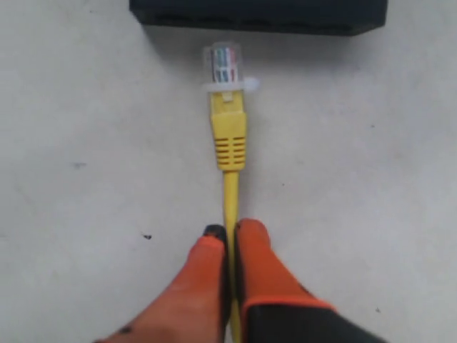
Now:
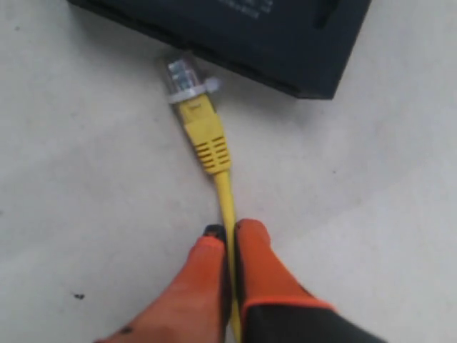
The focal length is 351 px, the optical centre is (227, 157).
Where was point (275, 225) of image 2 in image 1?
[315, 178]
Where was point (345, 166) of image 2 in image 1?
[382, 120]
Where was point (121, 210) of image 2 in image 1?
[177, 164]
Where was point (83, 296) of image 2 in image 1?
[150, 236]
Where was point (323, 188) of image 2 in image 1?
[361, 142]
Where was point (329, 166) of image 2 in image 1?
[366, 121]
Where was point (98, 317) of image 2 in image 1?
[164, 255]
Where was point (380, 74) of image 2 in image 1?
[415, 28]
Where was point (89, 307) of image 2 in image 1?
[156, 247]
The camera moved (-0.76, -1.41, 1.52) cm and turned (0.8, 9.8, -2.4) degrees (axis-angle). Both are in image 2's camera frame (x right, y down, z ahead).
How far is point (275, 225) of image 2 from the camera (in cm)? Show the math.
In image 1: (315, 178)
Lens distortion: small
With the camera's turn undone = (315, 178) rotated by (-0.8, -9.8, 2.4) degrees = (252, 185)
Parallax in y = 185 − 225 = -40 px
Pixels from centre = 185 − 157 = 28 px
Depth = (focal length × move down − pixels from centre × move ahead) ÷ parallax = (351 × (-1.41) − 28 × 1.52) ÷ (-40) = (-494.91 − 42.56) ÷ (-40) = -537.47 ÷ (-40) = 13.4 cm
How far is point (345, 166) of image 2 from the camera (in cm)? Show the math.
In image 1: (382, 120)
Lens distortion: small
With the camera's turn undone = (382, 120) rotated by (-0.8, -9.8, 2.4) degrees = (316, 132)
Parallax in y = 132 − 166 = -34 px
Pixels from centre = 132 − 157 = -25 px
Depth = (focal length × move down − pixels from centre × move ahead) ÷ parallax = (351 × (-1.41) − (-25) × 1.52) ÷ (-34) = (-494.91 − (-38)) ÷ (-34) = -456.91 ÷ (-34) = 13.4 cm
